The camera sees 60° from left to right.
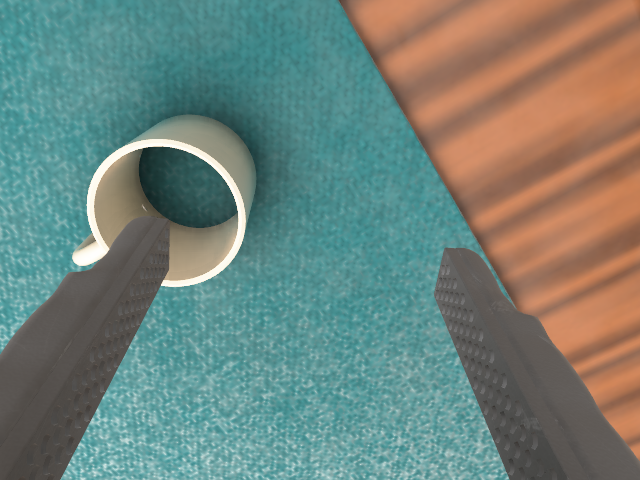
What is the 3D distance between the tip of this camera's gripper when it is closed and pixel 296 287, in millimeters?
262

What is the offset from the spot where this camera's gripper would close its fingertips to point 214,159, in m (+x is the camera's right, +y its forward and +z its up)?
(-0.054, 0.138, 0.050)

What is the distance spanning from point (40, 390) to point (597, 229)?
418 millimetres

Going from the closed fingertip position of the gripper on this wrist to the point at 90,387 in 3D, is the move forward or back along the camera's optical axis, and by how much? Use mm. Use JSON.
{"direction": "back", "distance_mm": 62}

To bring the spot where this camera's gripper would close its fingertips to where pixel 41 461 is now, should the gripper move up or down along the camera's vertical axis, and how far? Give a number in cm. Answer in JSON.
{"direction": "down", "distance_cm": 2.9}

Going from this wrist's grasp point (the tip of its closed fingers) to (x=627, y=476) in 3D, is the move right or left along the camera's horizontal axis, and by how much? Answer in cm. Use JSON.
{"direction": "right", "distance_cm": 5.2}

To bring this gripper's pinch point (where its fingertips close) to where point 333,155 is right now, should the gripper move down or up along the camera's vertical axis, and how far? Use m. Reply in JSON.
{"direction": "up", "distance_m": 0.064}

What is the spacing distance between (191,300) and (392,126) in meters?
0.200

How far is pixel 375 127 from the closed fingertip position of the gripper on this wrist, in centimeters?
23.1

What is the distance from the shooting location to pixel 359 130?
1.249 ft

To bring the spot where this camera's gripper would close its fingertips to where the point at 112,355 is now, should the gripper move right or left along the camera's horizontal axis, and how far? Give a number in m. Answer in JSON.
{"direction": "left", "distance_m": 0.040}

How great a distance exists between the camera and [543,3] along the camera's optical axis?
35.9 centimetres

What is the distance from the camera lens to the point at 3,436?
0.263 feet

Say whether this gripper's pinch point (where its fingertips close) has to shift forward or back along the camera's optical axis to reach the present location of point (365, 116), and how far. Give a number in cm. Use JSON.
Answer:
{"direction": "forward", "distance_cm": 20.9}

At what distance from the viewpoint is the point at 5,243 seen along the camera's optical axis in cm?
41.3

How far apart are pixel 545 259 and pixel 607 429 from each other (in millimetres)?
356

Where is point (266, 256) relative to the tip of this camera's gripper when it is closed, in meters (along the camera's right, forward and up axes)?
(-0.036, 0.250, -0.007)

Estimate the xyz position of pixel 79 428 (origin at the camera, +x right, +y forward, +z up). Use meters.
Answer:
(-0.044, 0.102, -0.034)

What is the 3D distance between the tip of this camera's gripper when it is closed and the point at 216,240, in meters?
0.220

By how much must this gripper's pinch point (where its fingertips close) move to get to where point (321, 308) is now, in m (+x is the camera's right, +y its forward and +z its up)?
(0.005, 0.267, -0.048)
